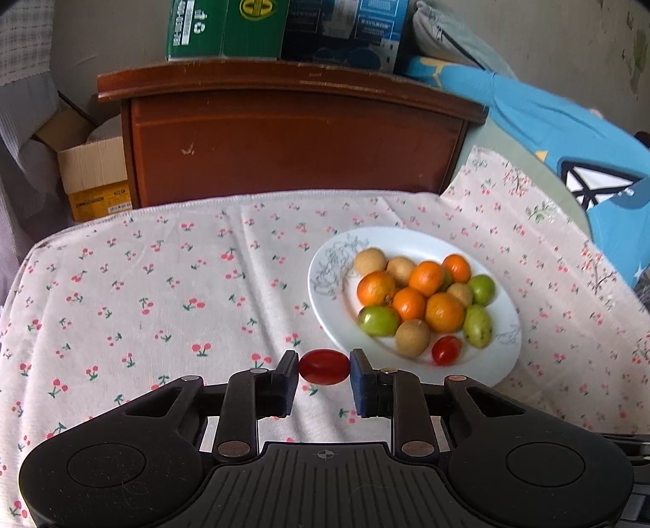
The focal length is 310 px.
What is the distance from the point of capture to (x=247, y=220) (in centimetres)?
33.6

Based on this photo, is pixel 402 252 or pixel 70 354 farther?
pixel 402 252

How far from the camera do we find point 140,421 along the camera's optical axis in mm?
63

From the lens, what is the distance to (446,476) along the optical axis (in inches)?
1.98

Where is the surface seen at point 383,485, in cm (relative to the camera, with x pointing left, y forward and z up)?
(-1.1, 4.8, -4.2)

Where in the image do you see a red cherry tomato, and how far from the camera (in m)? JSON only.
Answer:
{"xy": [323, 366], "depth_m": 0.136}

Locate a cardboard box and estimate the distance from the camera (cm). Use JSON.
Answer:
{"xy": [93, 176], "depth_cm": 36.6}

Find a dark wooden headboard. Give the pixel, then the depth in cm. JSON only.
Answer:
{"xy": [293, 133], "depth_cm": 33.8}

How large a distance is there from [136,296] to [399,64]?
0.59 metres

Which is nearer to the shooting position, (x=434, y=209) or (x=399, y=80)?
(x=399, y=80)

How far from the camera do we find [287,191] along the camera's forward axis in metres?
0.39

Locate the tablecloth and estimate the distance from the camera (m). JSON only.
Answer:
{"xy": [137, 294], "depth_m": 0.233}

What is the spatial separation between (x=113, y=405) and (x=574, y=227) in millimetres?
476

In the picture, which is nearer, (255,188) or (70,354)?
(70,354)

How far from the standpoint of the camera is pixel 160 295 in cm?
23.8

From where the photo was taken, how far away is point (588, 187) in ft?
0.86

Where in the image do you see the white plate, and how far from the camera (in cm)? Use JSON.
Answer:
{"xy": [500, 361], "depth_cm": 22.1}

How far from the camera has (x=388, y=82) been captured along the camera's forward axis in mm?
314

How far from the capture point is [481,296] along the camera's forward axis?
269 millimetres

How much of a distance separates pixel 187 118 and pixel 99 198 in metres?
0.26

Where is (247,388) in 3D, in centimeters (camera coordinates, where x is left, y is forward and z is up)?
(2.3, 8.7, -3.7)

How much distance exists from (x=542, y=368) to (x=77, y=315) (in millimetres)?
420
